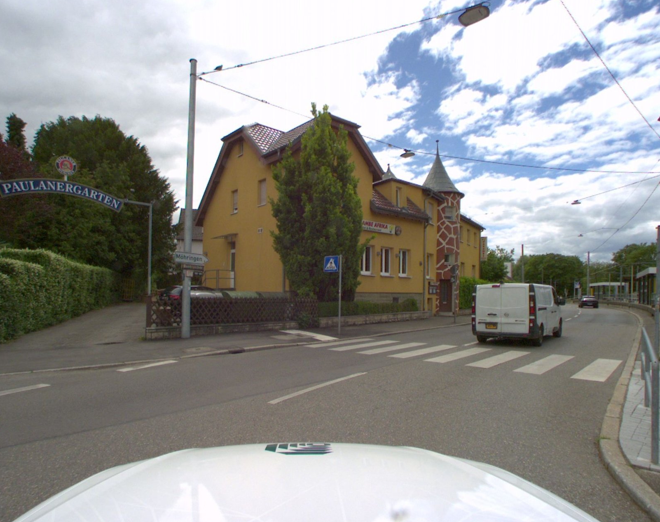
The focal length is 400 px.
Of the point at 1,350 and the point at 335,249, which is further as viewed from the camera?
the point at 335,249

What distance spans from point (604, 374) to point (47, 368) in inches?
438

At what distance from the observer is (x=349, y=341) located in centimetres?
1372

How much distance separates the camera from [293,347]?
11.9 meters

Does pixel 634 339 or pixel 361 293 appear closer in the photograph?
pixel 634 339

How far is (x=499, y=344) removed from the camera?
42.1ft

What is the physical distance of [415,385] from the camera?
6.97m

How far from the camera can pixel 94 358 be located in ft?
28.8

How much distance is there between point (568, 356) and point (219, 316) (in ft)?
33.3

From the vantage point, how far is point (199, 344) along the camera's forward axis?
10.9 m

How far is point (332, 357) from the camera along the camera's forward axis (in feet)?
32.9

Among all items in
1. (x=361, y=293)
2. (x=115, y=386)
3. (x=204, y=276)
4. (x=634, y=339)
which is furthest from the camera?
(x=204, y=276)

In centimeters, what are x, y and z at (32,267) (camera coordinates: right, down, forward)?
(-915, 19, 1148)

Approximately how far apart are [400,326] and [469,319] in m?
6.59

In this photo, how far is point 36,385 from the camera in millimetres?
6123

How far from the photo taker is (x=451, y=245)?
27.4 meters

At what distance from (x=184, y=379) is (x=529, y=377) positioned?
646cm

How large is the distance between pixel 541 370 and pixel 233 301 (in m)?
9.24

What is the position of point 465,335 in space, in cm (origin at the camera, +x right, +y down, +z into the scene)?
(511, 286, 1565)

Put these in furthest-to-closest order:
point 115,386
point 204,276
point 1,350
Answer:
point 204,276 > point 1,350 > point 115,386

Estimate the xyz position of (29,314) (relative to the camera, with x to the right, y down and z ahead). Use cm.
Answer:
(-923, 160, 1132)

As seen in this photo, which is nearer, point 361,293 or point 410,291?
point 361,293

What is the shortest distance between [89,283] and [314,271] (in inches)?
468
